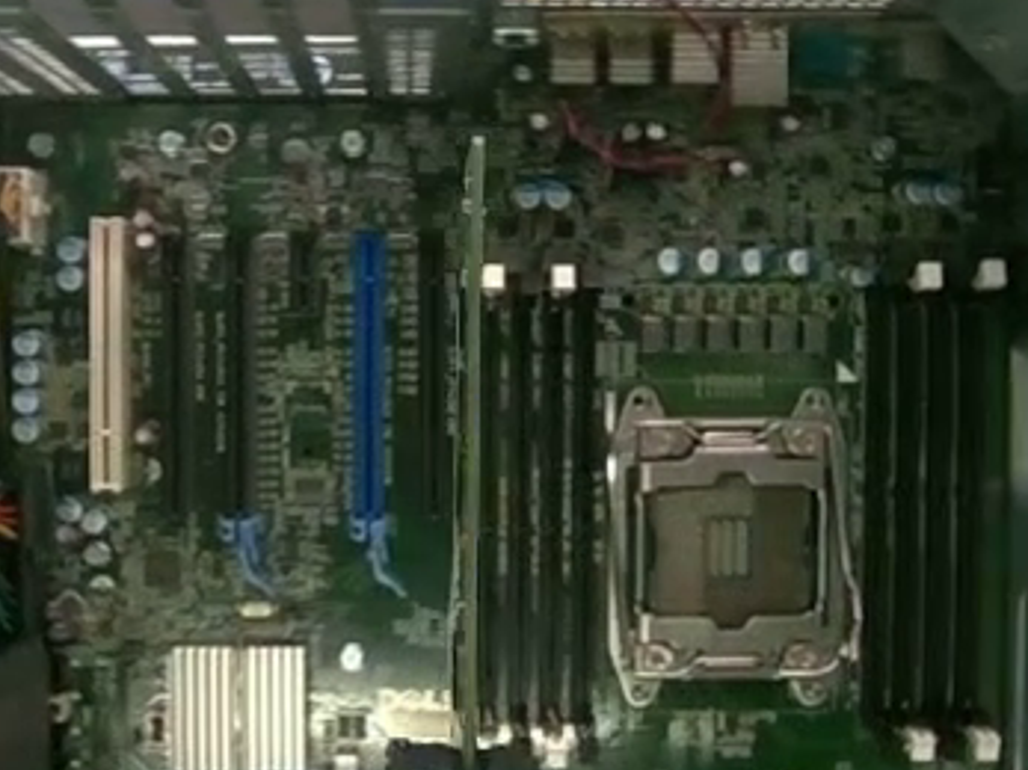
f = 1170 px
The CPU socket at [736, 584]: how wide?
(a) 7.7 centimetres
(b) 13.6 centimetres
a

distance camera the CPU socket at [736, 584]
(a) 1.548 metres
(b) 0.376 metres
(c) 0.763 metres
b

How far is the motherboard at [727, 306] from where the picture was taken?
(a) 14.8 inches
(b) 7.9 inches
a

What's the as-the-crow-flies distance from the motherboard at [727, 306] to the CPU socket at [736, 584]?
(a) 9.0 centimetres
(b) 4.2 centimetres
a

